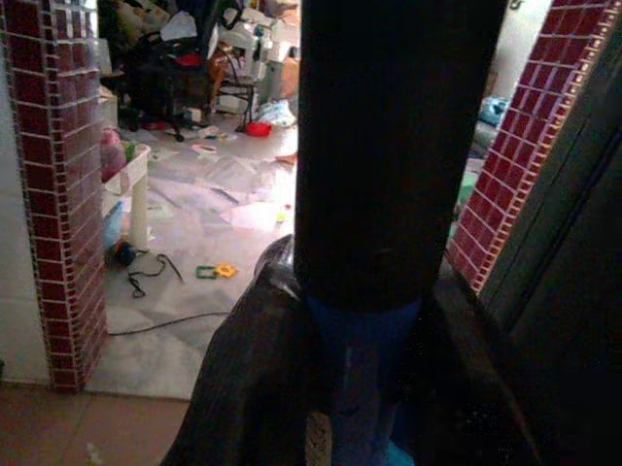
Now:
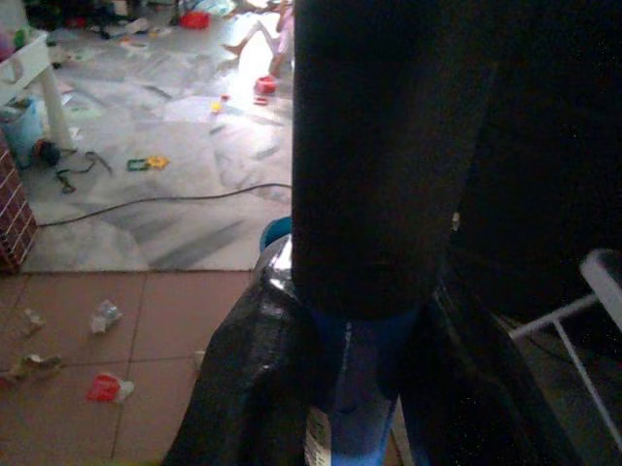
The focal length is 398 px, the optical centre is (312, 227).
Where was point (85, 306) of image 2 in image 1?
[148, 442]
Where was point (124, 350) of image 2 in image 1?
out of view
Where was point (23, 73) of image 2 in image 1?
[129, 185]
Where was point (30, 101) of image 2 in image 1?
[119, 203]
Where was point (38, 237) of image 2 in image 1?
[106, 348]
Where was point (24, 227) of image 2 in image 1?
[98, 336]
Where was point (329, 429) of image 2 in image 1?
on the gripper
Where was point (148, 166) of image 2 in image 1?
[216, 274]
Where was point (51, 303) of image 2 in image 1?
[112, 434]
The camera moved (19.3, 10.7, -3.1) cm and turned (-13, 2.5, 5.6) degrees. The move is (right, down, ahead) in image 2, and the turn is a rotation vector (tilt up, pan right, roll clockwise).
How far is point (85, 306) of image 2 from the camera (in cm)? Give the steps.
Match in image 1: (148, 442)
Lens distortion: small
Corrected for the turn = (148, 442) rotated by (13, -2.5, -5.6) degrees = (160, 353)
Shift in x = 160 - 85 = 75 px
Pixels from centre = 160 - 312 = -152 px
Depth = (focal length * move right - pixels from centre * move ahead) / shift = (398 * 19.3 - (-152) * (-3.1)) / 75 = (7681.4 - 471.2) / 75 = 7210.2 / 75 = 96.1 cm
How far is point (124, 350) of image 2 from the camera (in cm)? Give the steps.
Match in image 1: out of view, so can't triangulate
Estimated depth ≈ 88.9 cm
